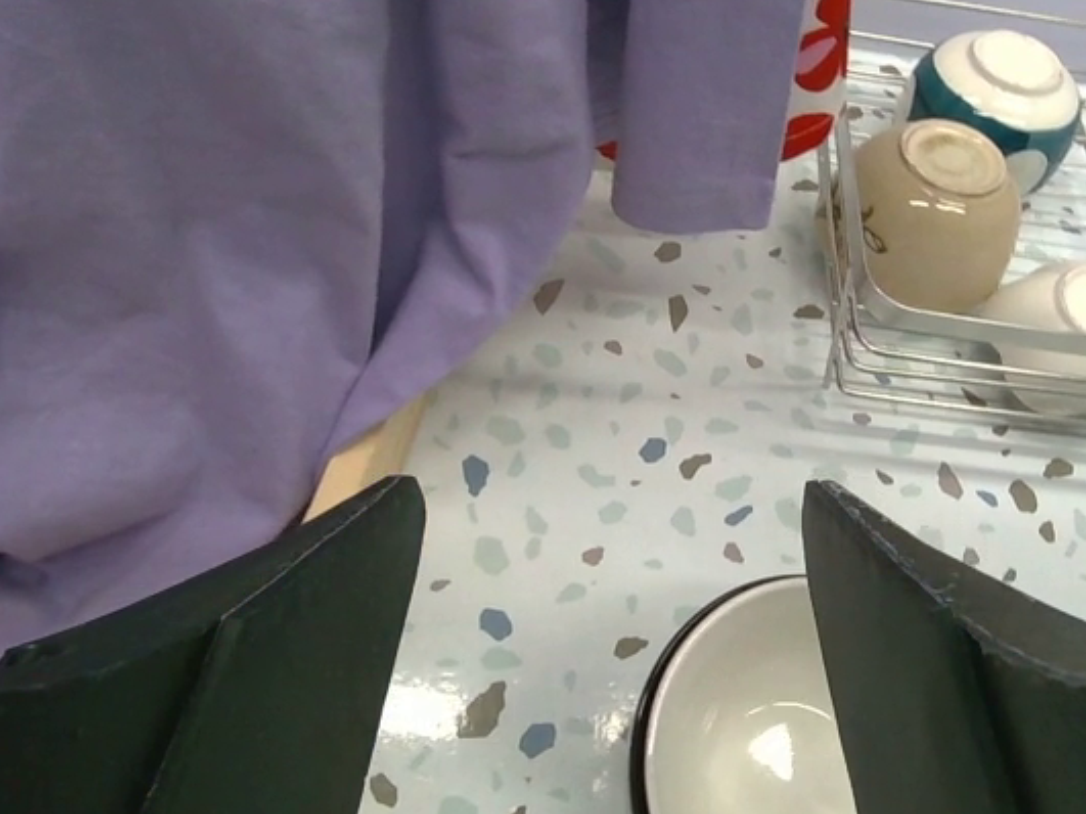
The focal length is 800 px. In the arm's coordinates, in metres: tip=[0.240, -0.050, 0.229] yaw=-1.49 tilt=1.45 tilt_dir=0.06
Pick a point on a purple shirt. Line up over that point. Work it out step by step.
Purple shirt: at (303, 105)
Spot straight below the gripper: (572, 732)
Error right in the picture ≈ -0.097 m
Error up in the picture ≈ 0.145 m
Picture right, in the arm's axes = (cos(yaw), sin(yaw)) = (cos(-1.49), sin(-1.49)) = (0.081, -0.997)
Picture up, in the arm's axes = (-sin(yaw), cos(yaw)) = (0.997, 0.081)
Move = error right × picture right + error up × picture up = -0.097 × (0.081, -0.997) + 0.145 × (0.997, 0.081) = (0.137, 0.108) m
New position = tip + move = (0.240, -0.050) + (0.137, 0.108) = (0.377, 0.058) m
Distance to move = √(0.137² + 0.108²) = 0.174 m
Already lined up (within 0.02 m)? 0.174 ≥ 0.02, so no
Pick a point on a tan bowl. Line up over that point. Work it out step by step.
Tan bowl: at (939, 193)
Spot straight below the gripper: (572, 732)
Error right in the picture ≈ 0.174 m
Error up in the picture ≈ 0.244 m
Picture right, in the arm's axes = (cos(yaw), sin(yaw)) = (cos(-1.49), sin(-1.49)) = (0.081, -0.997)
Picture up, in the arm's axes = (-sin(yaw), cos(yaw)) = (0.997, 0.081)
Move = error right × picture right + error up × picture up = 0.174 × (0.081, -0.997) + 0.244 × (0.997, 0.081) = (0.257, -0.154) m
New position = tip + move = (0.240, -0.050) + (0.257, -0.154) = (0.497, -0.204) m
Distance to move = √(0.257² + (-0.154)²) = 0.300 m
Already lined up (within 0.02 m)? 0.300 ≥ 0.02, so no
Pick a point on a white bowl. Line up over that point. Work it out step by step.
White bowl: at (739, 770)
Spot straight below the gripper: (572, 732)
Error right in the picture ≈ 0.060 m
Error up in the picture ≈ -0.020 m
Picture right, in the arm's axes = (cos(yaw), sin(yaw)) = (cos(-1.49), sin(-1.49)) = (0.081, -0.997)
Picture up, in the arm's axes = (-sin(yaw), cos(yaw)) = (0.997, 0.081)
Move = error right × picture right + error up × picture up = 0.060 × (0.081, -0.997) + (-0.020) × (0.997, 0.081) = (-0.015, -0.061) m
New position = tip + move = (0.240, -0.050) + (-0.015, -0.061) = (0.225, -0.111) m
Distance to move = √((-0.015)² + (-0.061)²) = 0.063 m
Already lined up (within 0.02 m)? 0.063 ≥ 0.02, so no
